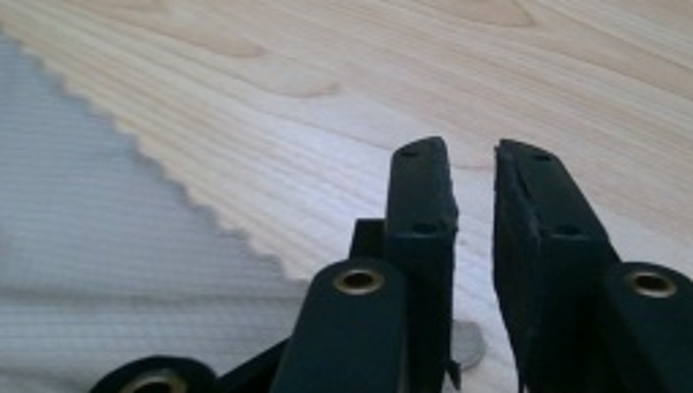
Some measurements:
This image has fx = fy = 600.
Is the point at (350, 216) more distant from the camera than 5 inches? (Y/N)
Y.
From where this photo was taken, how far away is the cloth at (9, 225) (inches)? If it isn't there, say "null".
From the lens, the cloth at (9, 225) is about 8 inches away.
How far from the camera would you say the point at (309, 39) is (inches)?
In this image, the depth of the point at (309, 39) is roughly 9 inches.
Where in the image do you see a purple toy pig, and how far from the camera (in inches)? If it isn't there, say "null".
null
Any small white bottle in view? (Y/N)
N.
